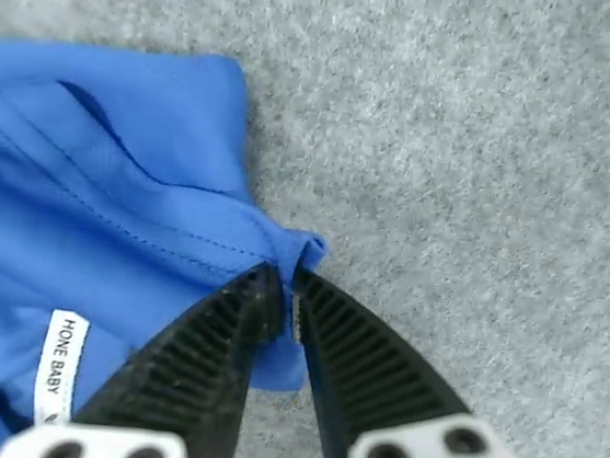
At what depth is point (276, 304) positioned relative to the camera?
129 mm

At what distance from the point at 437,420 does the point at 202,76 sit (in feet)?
0.308

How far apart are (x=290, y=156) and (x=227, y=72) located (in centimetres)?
3.4

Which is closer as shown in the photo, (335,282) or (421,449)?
(421,449)

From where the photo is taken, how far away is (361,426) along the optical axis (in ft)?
0.275

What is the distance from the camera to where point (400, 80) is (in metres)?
0.149

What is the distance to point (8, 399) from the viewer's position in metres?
0.149

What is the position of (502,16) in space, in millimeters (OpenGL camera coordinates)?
(60, 64, -148)

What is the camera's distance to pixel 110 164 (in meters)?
0.134

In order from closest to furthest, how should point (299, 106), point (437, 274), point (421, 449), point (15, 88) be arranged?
point (421, 449) → point (15, 88) → point (299, 106) → point (437, 274)

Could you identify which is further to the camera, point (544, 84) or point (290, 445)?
point (290, 445)

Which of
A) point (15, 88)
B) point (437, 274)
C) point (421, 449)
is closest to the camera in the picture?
point (421, 449)

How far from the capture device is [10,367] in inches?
5.76

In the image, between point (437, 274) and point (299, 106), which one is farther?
point (437, 274)

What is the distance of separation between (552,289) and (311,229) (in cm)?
9.6

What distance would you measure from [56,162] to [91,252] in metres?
0.025

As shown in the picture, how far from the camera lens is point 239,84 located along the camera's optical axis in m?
0.127

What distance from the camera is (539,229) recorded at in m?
0.175

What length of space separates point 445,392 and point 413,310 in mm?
88

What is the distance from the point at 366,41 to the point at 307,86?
2.2 cm

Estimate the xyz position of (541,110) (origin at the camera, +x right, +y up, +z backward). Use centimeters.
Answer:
(7.7, 3.9, -16.0)

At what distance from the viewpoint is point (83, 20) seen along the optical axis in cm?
12.9

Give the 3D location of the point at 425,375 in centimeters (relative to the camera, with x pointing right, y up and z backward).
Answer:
(2.2, -2.7, -9.3)
